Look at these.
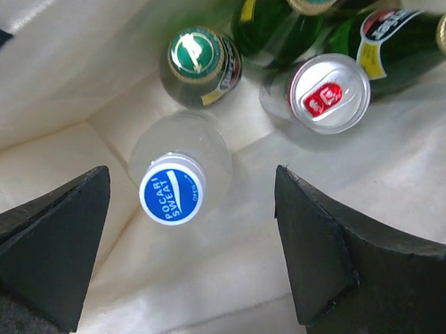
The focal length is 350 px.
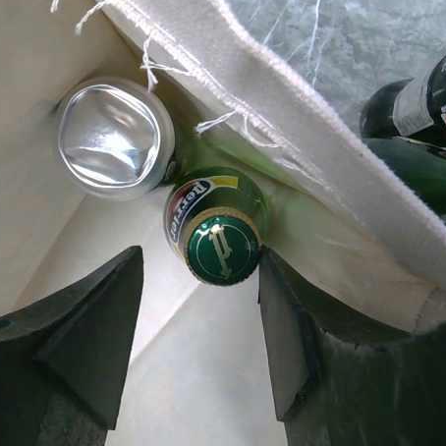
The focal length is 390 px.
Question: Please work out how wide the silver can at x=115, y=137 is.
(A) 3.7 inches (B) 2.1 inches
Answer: B

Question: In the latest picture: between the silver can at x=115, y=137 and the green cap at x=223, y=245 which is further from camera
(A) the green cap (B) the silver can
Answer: B

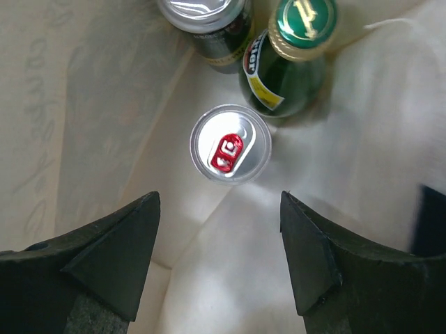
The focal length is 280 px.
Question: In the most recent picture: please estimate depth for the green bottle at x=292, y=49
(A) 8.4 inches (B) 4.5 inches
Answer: B

